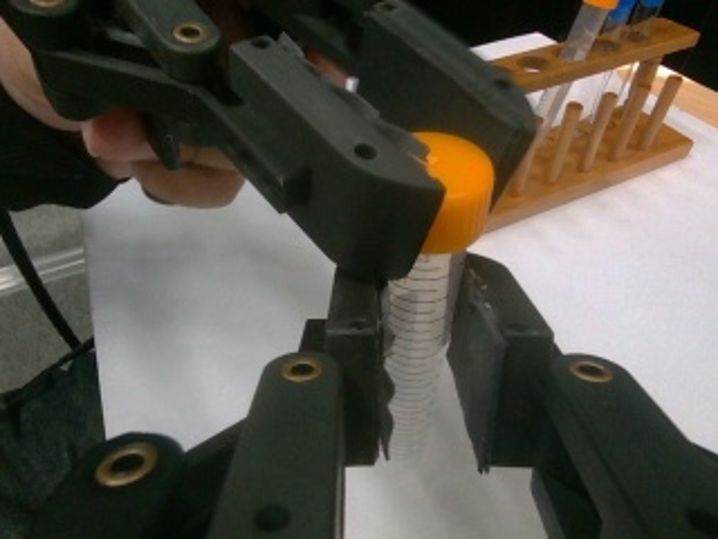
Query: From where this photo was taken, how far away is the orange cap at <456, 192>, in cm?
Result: 7.2
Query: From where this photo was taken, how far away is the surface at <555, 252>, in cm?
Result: 31.2
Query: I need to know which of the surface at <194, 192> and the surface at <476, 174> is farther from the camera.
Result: surface at <194, 192>
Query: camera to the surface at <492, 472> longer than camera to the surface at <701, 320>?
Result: nope
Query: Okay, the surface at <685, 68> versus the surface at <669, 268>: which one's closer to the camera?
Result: surface at <669, 268>
